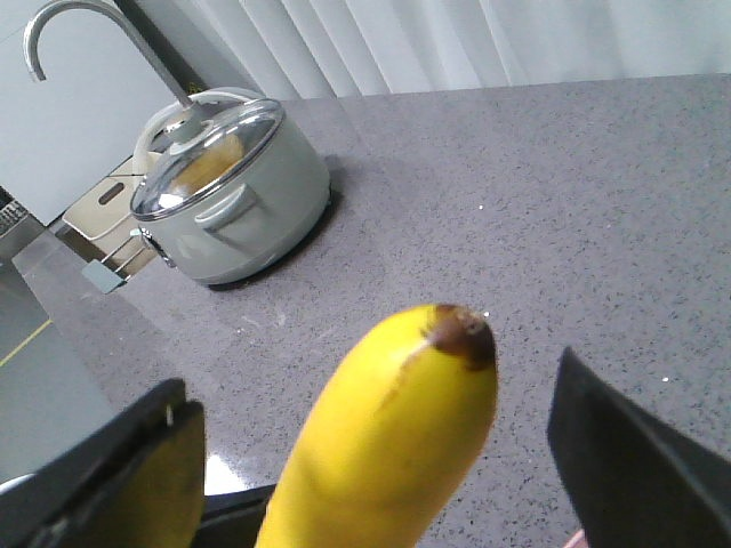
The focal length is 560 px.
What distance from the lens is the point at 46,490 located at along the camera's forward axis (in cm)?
7.5

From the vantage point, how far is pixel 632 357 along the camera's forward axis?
391 mm

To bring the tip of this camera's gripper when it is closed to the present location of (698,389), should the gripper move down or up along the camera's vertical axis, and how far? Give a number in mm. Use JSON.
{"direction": "down", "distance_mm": 48}

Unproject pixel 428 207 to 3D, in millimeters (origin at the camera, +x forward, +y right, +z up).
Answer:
(651, 77, 62)

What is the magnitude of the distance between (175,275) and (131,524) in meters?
0.81

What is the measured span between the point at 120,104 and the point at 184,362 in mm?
1171

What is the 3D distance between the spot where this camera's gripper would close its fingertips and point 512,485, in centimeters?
29.2

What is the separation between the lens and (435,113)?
2.674ft

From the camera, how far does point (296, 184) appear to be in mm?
692

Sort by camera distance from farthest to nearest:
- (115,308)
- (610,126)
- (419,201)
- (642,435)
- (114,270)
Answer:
(114,270), (115,308), (419,201), (610,126), (642,435)

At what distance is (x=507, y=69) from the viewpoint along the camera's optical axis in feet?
2.44

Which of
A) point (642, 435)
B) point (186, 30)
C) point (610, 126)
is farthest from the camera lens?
point (186, 30)

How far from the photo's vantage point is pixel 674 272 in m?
0.42

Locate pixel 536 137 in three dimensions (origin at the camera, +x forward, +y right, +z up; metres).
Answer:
(0.644, 0.198, 0.140)

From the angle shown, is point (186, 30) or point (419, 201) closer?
point (419, 201)

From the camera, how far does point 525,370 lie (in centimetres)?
42.6

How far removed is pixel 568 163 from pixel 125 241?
0.87 meters

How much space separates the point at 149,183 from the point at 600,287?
1.873ft

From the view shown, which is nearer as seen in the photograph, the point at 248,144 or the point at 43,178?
the point at 248,144

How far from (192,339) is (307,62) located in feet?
1.97

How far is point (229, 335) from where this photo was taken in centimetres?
66.8

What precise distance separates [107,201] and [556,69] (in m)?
1.15

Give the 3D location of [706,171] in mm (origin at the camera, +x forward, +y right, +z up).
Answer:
(479, 290, 75)

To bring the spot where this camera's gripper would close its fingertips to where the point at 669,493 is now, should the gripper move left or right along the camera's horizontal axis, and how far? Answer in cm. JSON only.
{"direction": "right", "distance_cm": 3.7}

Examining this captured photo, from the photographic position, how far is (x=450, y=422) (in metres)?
0.10

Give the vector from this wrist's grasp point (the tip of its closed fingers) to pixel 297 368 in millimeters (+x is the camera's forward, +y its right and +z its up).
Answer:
(444, -67, -75)

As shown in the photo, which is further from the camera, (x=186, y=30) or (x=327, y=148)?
(x=186, y=30)
